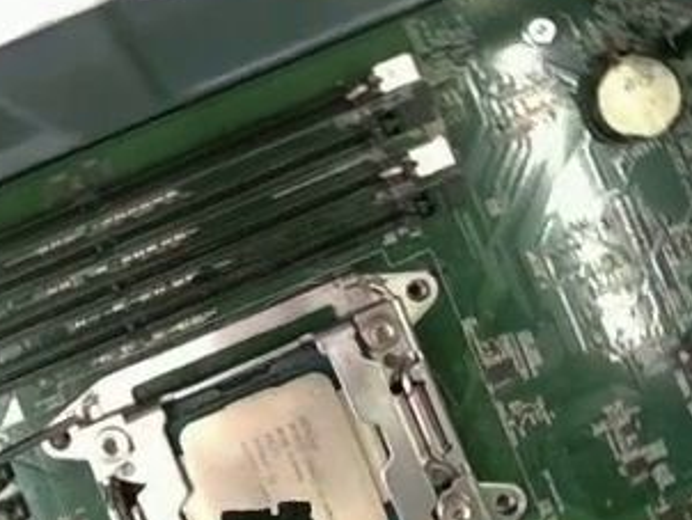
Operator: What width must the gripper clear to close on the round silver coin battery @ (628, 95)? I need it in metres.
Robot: ~0.022 m
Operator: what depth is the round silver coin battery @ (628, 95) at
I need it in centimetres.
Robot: ~21.6 cm
